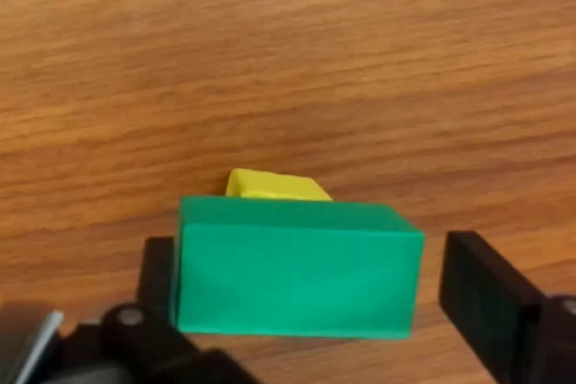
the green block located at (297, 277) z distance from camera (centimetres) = 15.2
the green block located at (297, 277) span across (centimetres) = 3.6
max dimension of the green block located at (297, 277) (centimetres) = 5.8
